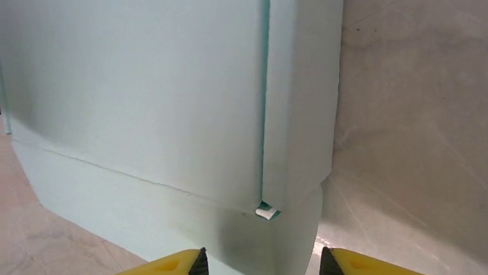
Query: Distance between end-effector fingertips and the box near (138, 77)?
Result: 67mm
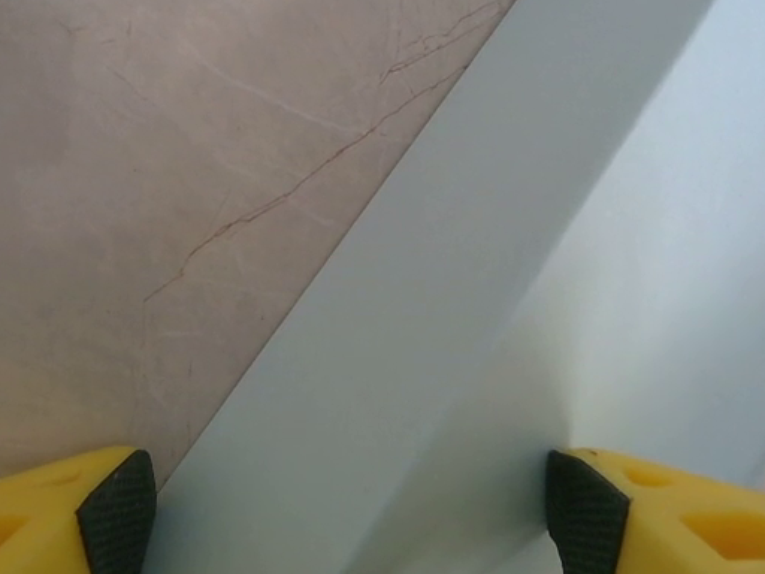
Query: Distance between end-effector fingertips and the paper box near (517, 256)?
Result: 44mm
